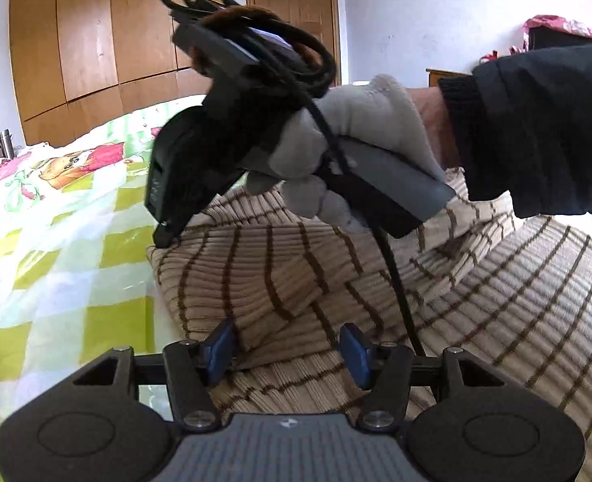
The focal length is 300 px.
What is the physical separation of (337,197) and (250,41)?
0.293 ft

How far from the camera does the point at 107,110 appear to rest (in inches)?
66.30

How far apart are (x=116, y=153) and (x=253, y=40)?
47.7 cm

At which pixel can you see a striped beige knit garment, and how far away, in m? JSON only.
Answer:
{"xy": [367, 284], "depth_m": 0.205}

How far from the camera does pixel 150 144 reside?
1.597 ft

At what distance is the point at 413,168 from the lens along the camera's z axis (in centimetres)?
14.1

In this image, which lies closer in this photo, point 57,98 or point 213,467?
point 213,467

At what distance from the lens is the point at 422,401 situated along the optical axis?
12.4 centimetres

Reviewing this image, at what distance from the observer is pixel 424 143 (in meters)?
0.133

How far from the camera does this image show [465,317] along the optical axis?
173 millimetres

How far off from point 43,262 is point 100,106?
6.681ft

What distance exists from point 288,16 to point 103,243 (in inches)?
114.42

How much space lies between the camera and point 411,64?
1.938 meters

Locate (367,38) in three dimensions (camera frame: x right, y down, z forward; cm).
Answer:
(66.3, -186.0, 227.3)

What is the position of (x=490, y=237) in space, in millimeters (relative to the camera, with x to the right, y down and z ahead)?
(168, -5, 224)

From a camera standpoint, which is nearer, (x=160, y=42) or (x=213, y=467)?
(x=213, y=467)

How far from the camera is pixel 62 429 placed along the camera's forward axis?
0.136ft

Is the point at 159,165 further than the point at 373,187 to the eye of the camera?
Yes
